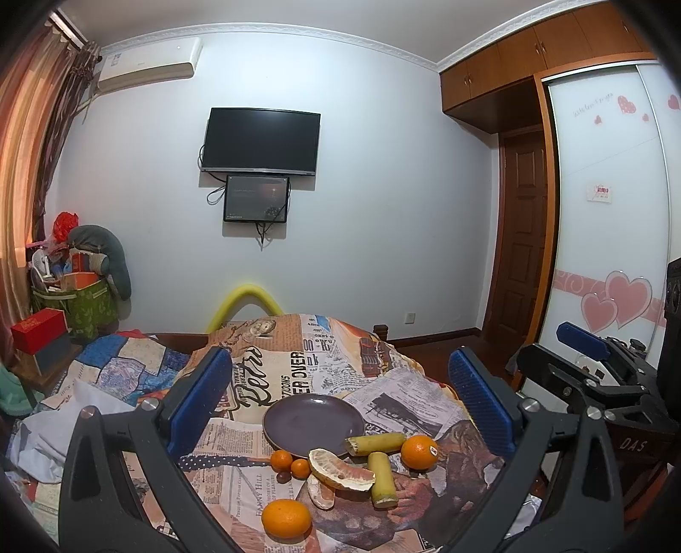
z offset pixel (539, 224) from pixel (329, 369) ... 0.96 metres
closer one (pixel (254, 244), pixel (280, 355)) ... pixel (280, 355)
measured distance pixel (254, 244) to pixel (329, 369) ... 1.14 metres
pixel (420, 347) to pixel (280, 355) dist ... 1.70 metres
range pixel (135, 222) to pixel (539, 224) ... 3.00 metres
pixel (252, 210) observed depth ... 1.49 metres
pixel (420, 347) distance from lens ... 2.14 metres
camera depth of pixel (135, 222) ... 1.31 metres
